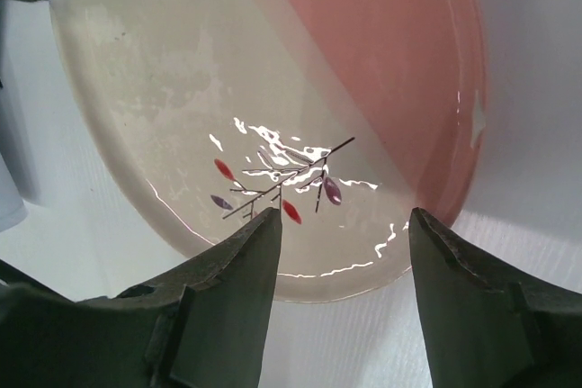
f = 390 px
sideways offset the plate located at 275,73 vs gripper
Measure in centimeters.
2.9 cm to the left
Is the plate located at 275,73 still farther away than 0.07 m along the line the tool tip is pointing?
no
